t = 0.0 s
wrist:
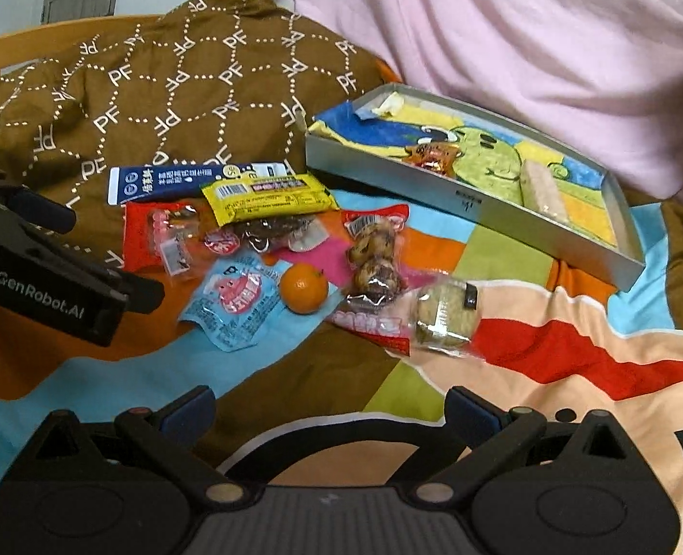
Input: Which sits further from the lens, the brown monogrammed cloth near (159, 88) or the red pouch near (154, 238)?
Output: the brown monogrammed cloth
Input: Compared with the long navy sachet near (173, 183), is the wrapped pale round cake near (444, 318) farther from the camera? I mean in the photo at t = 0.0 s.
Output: no
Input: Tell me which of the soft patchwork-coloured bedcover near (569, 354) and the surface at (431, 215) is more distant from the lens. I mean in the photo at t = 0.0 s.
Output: the surface at (431, 215)
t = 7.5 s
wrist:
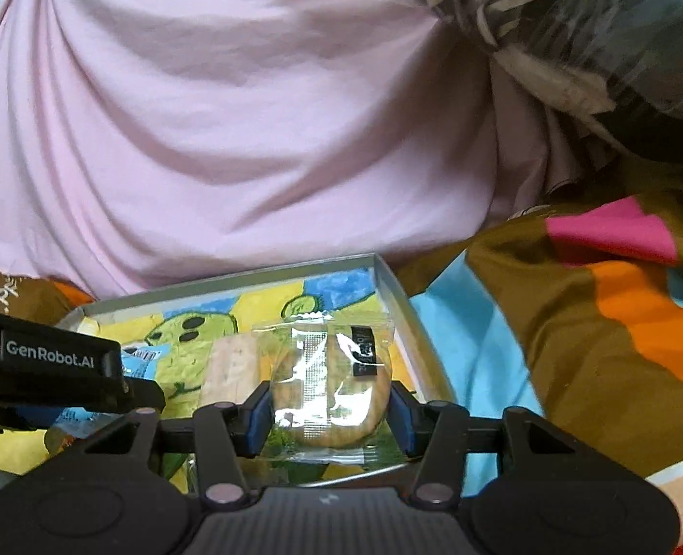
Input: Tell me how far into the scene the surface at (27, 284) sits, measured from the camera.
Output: 30 centimeters
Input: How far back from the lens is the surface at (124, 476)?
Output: 5 centimeters
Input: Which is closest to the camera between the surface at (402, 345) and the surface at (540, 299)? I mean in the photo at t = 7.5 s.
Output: the surface at (540, 299)
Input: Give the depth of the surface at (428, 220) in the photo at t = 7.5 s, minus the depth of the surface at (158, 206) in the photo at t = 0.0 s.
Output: 8 centimeters
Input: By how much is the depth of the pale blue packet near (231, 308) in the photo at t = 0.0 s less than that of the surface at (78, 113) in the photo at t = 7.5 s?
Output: 14 centimeters
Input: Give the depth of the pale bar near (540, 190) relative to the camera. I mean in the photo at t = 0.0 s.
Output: 30 centimeters
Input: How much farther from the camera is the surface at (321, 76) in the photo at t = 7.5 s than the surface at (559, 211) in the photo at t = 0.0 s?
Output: 11 centimeters
